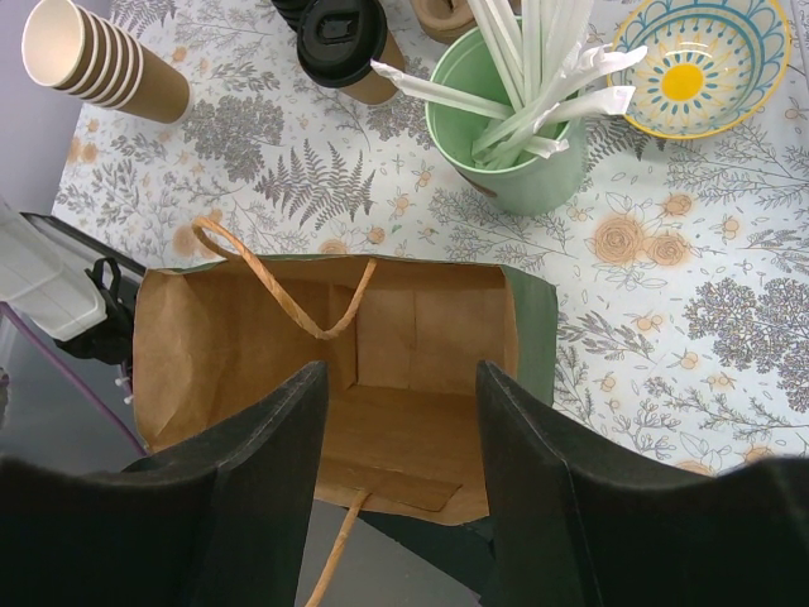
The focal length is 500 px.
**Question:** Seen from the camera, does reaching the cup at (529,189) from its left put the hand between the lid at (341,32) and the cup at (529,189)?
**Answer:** Yes.

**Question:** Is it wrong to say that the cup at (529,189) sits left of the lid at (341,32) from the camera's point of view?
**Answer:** Yes.

